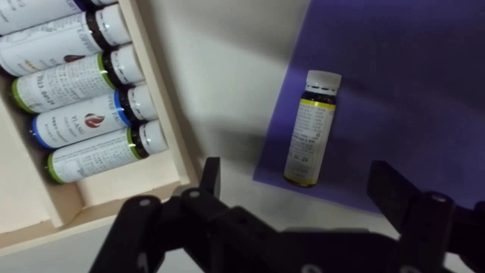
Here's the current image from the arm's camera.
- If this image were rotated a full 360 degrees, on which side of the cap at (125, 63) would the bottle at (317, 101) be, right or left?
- right
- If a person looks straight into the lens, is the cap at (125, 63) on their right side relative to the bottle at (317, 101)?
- yes
